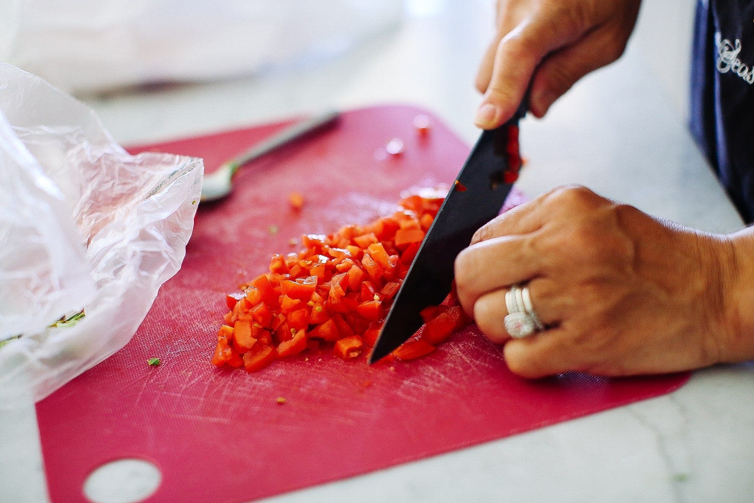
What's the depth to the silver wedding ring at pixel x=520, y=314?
around 44.0 cm

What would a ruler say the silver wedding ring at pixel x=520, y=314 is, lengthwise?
around 2.2 cm

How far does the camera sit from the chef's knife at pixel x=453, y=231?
around 49.9 cm

